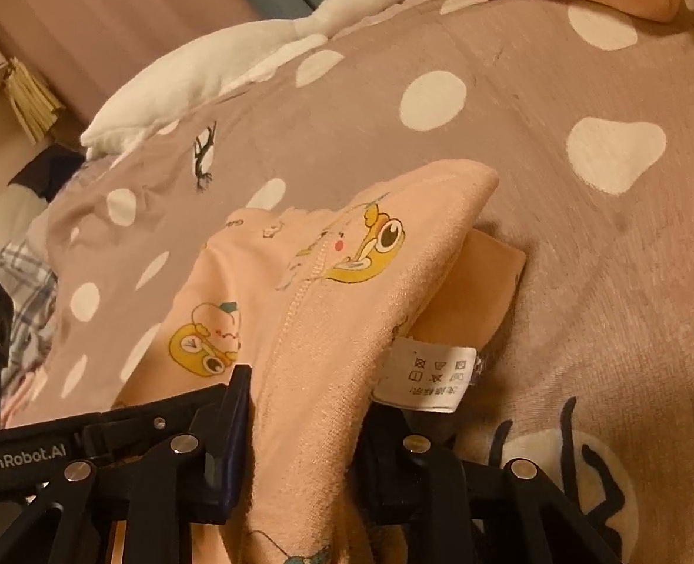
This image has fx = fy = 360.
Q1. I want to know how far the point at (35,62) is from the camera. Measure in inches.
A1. 38.3in

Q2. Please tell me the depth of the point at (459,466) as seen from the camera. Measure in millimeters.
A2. 71mm

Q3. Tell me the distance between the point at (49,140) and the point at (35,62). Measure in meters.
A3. 0.439m

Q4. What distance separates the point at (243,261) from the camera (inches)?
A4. 7.7in

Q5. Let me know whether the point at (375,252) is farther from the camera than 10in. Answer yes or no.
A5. no

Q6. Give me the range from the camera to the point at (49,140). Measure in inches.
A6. 49.4in

